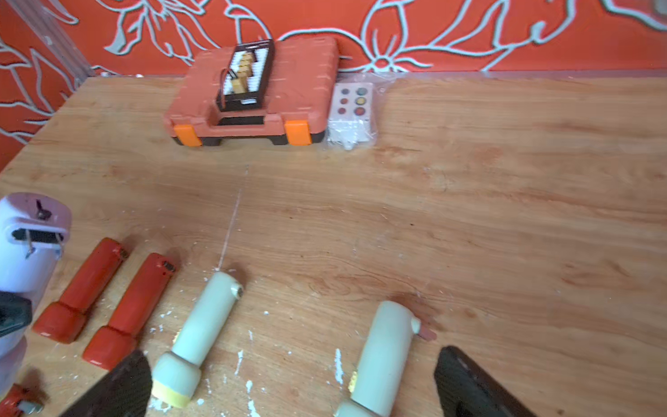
Prompt: Report the depth value at the plug at (37, 241). I need it in mm. Roughly is fine. Spell it out.
Response: one hundred sixty millimetres

Prompt: Compare the depth of the spot at pixel (397, 108) and the spot at pixel (196, 261). Which is farther?
Response: the spot at pixel (397, 108)

Prompt: Can you tell how far the spot at pixel (184, 382) is from the camera, in mm? Roughly is fine. Spell it out.
Response: two hundred seventy-five millimetres

